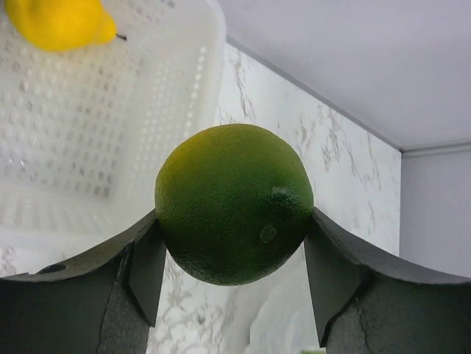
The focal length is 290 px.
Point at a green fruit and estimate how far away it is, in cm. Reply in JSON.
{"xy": [234, 198], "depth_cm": 10.3}
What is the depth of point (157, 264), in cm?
12.8
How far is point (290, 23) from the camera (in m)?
0.405
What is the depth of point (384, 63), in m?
0.471
